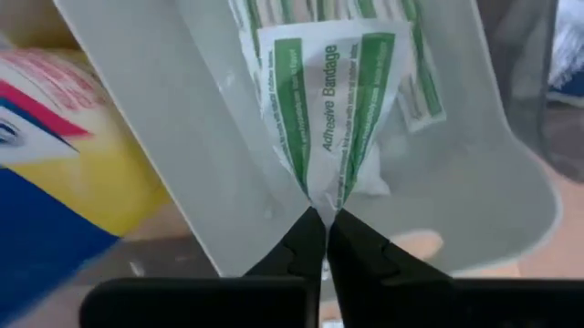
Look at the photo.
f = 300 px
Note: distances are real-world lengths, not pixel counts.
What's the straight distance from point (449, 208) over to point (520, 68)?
8.3 centimeters

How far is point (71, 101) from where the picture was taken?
11.7 centimeters

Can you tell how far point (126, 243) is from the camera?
24.8 centimeters

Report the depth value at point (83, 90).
12.4 centimeters

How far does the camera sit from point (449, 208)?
14.8 centimeters

